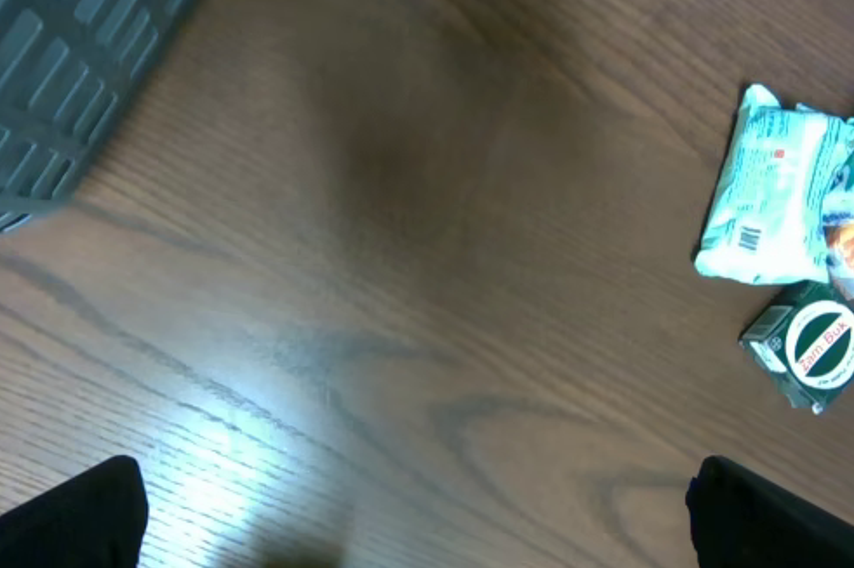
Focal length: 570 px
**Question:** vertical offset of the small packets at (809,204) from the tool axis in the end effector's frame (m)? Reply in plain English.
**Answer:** The up/down move of the end effector in its own frame that lines it up with the small packets at (809,204) is 0.029 metres down.

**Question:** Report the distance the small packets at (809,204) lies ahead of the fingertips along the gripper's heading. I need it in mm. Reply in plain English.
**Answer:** The axial distance from the jaws to the small packets at (809,204) is 256 millimetres.

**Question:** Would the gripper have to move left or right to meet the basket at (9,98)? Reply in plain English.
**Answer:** Compared with the jaws, the basket at (9,98) is off to the left.

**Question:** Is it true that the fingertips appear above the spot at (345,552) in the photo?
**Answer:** Yes.

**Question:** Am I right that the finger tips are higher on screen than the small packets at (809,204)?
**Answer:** No.

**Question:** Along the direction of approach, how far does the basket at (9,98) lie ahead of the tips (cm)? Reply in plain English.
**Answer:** Measured along the approach axis, the fingertips are short of the basket at (9,98) by 13.8 centimetres.

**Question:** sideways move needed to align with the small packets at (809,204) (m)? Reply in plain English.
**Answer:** Measured sideways from the fingers, the position of the small packets at (809,204) is 0.239 metres to the right.

